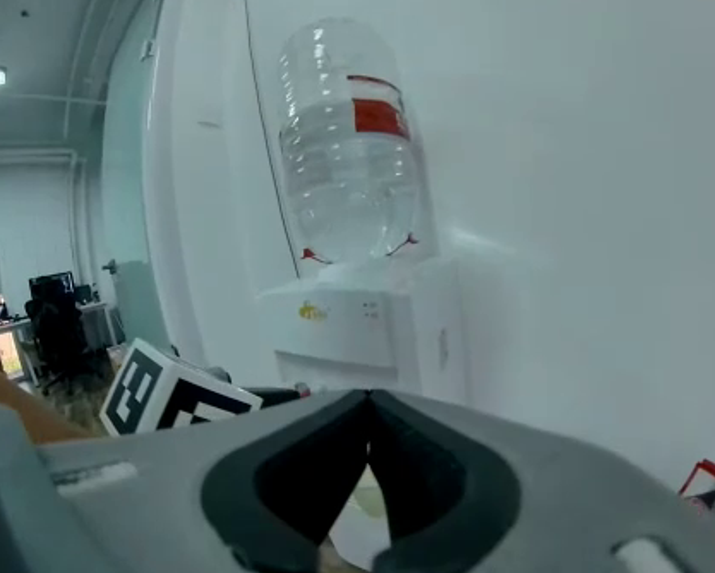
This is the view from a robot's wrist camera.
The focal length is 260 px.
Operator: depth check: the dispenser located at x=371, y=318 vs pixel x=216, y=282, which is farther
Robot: pixel x=216, y=282
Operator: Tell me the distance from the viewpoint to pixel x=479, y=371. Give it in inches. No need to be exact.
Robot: 22
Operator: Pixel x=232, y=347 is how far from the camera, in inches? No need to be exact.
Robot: 34
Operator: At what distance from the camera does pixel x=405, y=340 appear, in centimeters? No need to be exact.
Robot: 31
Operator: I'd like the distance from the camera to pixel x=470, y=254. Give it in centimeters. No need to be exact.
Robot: 51
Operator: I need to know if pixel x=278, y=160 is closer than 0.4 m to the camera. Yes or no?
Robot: no
